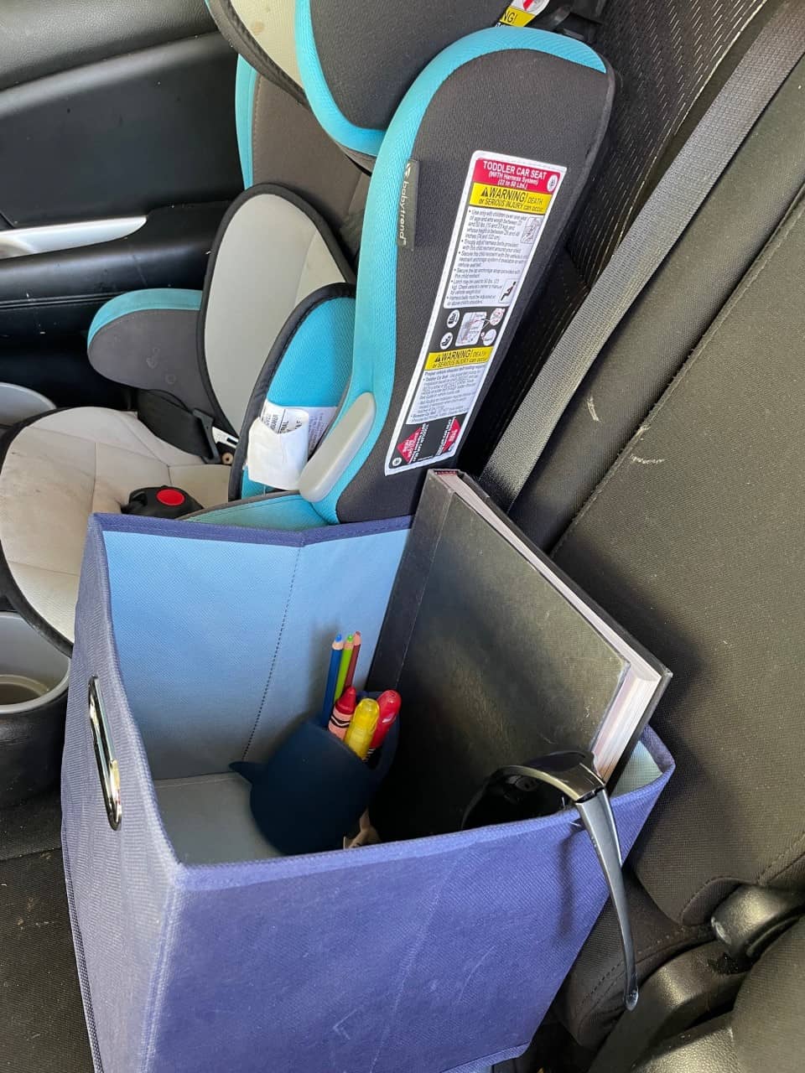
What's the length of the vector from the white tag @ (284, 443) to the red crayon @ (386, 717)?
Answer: 21.1 cm
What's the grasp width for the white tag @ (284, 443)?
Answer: 4.8 cm
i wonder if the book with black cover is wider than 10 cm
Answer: yes
